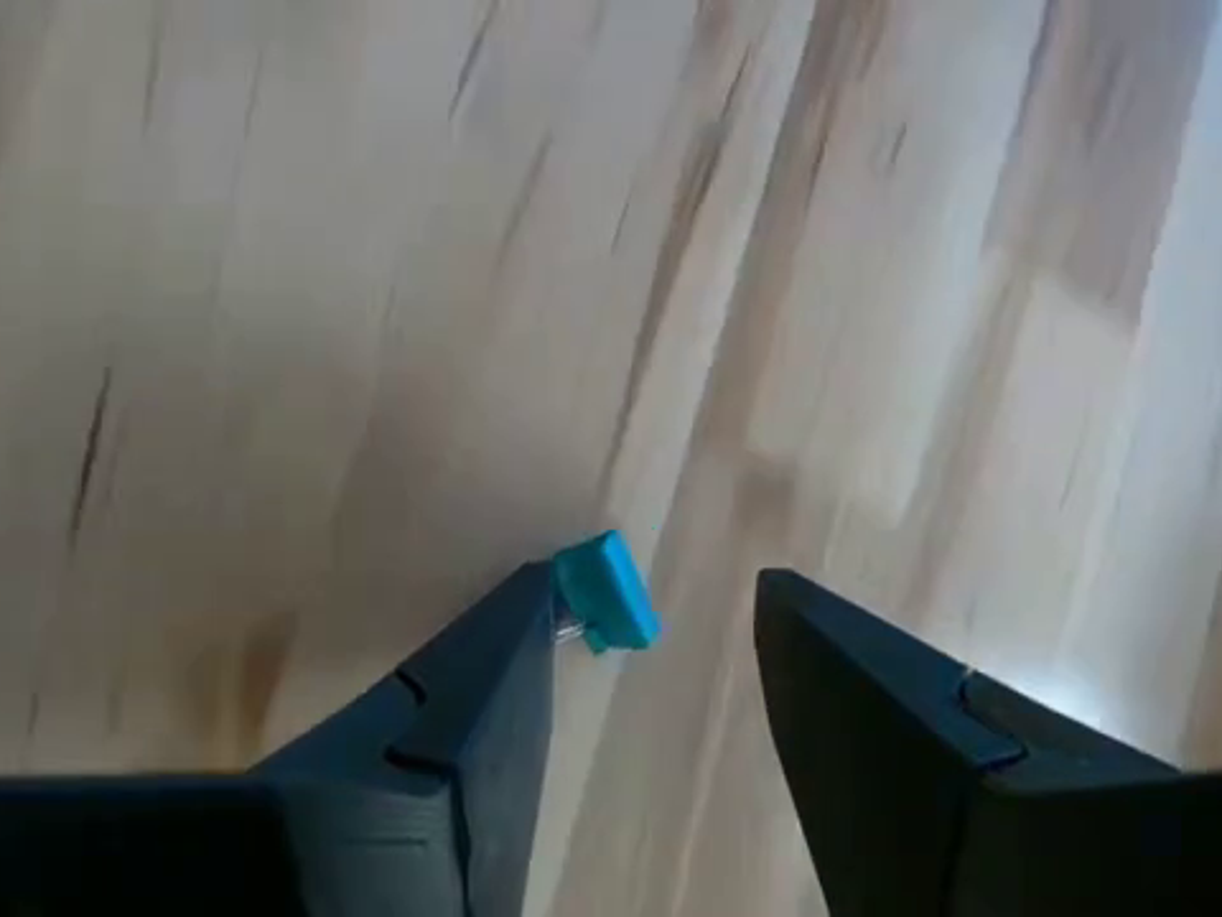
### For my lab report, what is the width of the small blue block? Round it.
1 cm.

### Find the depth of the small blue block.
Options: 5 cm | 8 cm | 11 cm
11 cm

